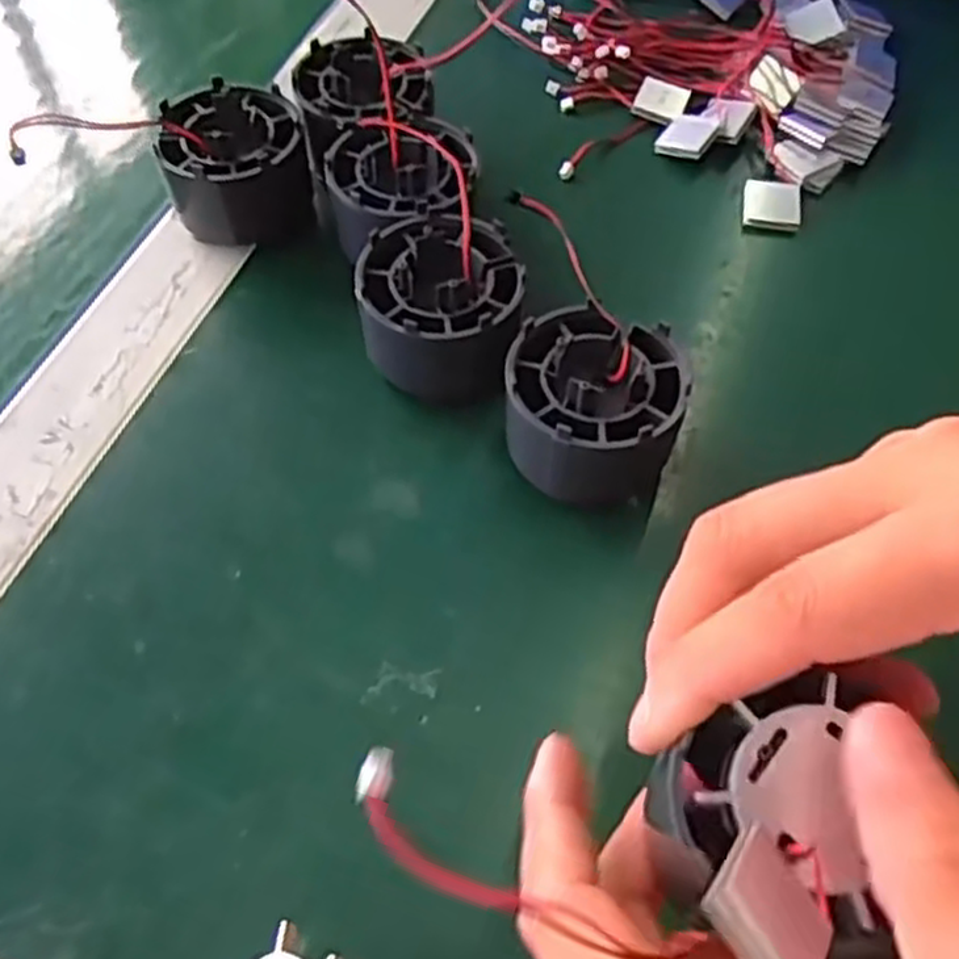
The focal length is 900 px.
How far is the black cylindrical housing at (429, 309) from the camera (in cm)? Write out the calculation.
Edges: (439, 214), (440, 404)
Physical span ≈ 6.1 cm
Apparent span = sqrt((440 - 439)^2 + (404 - 214)^2) = 190 px
Depth = focal length * physical span / apparent span = 900 * 6.1 / 190 = 28.9 cm
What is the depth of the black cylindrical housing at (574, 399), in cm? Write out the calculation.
Edges: (590, 305), (590, 507)
Physical span ≈ 6.0 cm
Apparent span = 507 - 305 = 202 px
Depth = focal length * physical span / apparent span = 900 * 6.0 / 202 = 26.7 cm
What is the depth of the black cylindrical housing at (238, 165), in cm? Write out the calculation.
Edges: (220, 76), (220, 245)
Physical span ≈ 6.1 cm
Apparent span = 245 - 76 = 169 px
Depth = focal length * physical span / apparent span = 900 * 6.1 / 169 = 32.5 cm
